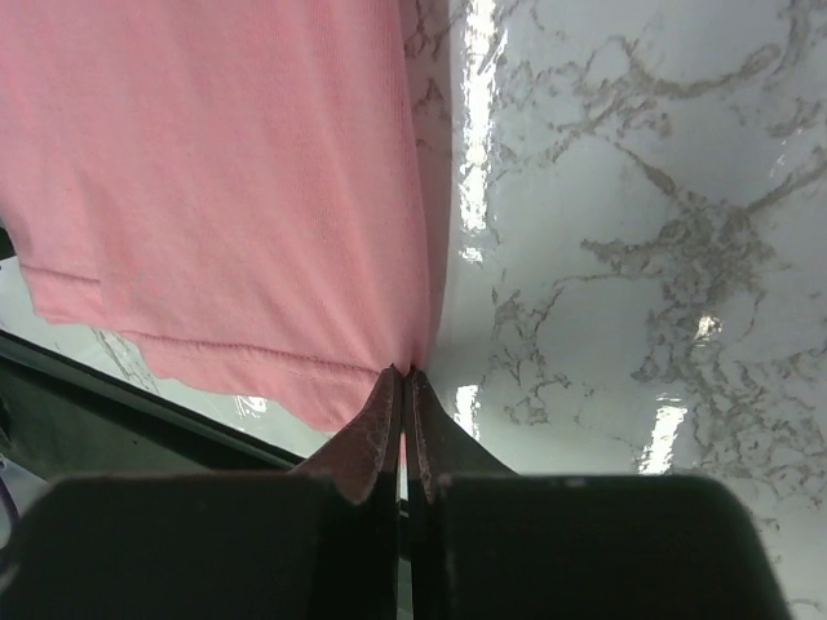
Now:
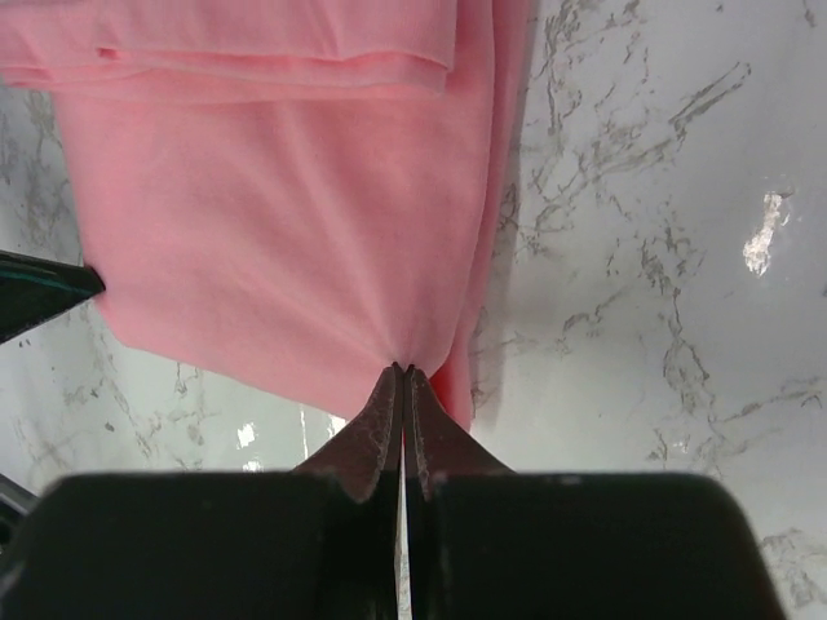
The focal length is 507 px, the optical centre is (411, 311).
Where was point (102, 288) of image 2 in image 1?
out of view
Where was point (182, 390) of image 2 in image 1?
out of view
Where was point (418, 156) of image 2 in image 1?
out of view
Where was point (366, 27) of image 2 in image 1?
out of view
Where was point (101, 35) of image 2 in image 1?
out of view
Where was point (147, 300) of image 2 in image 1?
out of view
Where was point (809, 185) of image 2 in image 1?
out of view
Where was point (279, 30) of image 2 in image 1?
out of view
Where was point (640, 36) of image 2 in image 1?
out of view
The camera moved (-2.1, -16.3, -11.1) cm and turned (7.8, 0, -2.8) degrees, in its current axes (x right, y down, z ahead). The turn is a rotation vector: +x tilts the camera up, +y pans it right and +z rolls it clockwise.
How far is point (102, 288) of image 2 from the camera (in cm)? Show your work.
In image 1: out of view, so can't triangulate
Estimated depth ≈ 24.7 cm
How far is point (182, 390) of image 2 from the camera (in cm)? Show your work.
In image 1: out of view, so can't triangulate
Estimated depth ≈ 27.4 cm
